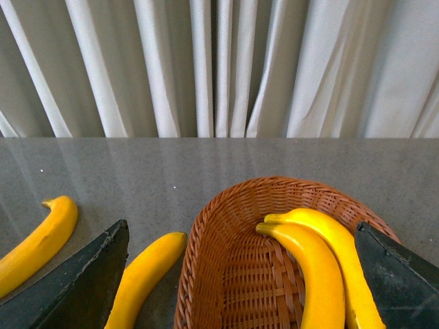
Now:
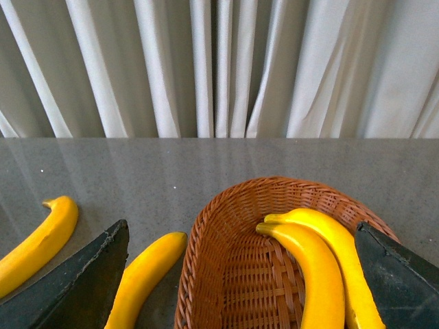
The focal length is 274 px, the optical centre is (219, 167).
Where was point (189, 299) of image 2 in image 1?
[189, 300]
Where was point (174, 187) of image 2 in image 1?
[174, 187]
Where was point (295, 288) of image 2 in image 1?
[295, 288]
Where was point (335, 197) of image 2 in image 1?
[335, 197]
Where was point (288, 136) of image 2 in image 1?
[288, 136]
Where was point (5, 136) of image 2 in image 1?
[5, 136]
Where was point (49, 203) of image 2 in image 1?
[49, 203]
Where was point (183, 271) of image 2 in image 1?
[183, 271]
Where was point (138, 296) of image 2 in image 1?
[137, 296]
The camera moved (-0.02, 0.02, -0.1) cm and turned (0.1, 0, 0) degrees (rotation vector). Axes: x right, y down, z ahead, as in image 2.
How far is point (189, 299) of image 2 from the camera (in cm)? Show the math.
In image 1: (189, 300)
Lens distortion: small
Corrected for the turn = (189, 300) rotated by (-0.1, 0, 0) degrees = (189, 301)
Parallax in y = 301 - 299 = 2 px, too small to triangulate
Depth by eye ≈ 25.2 cm
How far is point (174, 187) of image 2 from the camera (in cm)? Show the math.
In image 1: (174, 187)
Lens distortion: small
Corrected for the turn = (174, 187) rotated by (-0.1, 0, 0) degrees = (174, 187)
Parallax in x = 174 - 174 = 0 px, too small to triangulate
Depth by eye ≈ 50.7 cm
